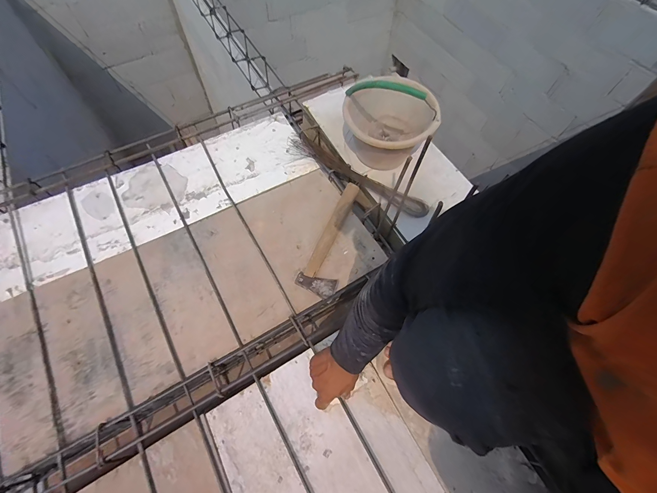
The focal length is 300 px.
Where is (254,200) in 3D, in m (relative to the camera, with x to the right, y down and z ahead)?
(-0.206, -0.128, 0.829)

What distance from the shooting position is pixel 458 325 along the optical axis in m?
0.242

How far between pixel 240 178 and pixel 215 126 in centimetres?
25.8

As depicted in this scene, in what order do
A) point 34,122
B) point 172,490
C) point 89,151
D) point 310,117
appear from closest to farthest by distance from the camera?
point 172,490 < point 310,117 < point 34,122 < point 89,151

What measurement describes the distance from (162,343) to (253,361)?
20.6 centimetres

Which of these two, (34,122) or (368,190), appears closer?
(368,190)

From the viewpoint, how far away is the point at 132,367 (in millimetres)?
628

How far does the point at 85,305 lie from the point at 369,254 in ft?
2.203

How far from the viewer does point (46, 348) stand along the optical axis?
635mm

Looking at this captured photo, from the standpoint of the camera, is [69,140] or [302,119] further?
[69,140]

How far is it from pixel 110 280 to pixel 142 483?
423 millimetres

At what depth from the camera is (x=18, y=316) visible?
25.60 inches

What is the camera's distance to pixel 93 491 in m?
0.528

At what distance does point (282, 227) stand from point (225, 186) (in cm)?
21.4

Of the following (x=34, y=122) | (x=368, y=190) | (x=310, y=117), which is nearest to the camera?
(x=368, y=190)

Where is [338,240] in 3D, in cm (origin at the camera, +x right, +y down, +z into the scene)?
(2.5, -1.5, 77.5)

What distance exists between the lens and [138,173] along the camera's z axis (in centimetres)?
86.4

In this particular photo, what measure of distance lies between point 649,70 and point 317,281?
2120mm

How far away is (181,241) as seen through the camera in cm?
76.2

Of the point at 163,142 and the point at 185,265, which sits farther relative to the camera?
the point at 163,142

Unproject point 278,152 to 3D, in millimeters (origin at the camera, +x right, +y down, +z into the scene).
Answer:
(-151, -287, 914)

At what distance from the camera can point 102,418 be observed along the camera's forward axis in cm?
58.3

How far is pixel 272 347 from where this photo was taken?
745mm
